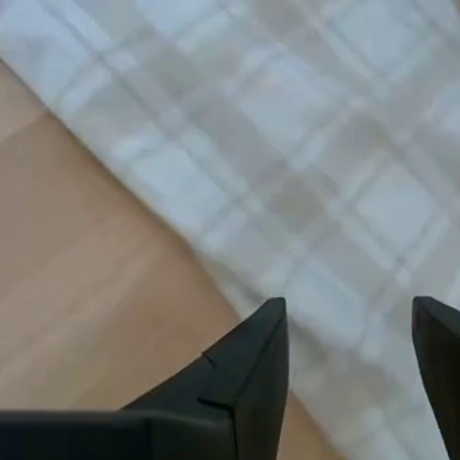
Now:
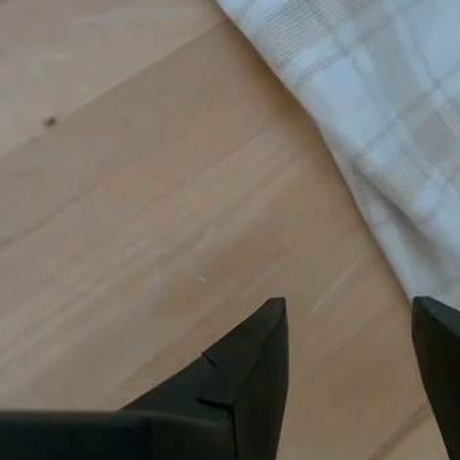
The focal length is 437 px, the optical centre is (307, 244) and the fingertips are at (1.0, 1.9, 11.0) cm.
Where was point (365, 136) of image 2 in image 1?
[202, 217]
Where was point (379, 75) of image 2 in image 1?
[220, 152]
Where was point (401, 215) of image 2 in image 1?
[251, 292]
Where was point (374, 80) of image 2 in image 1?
[212, 157]
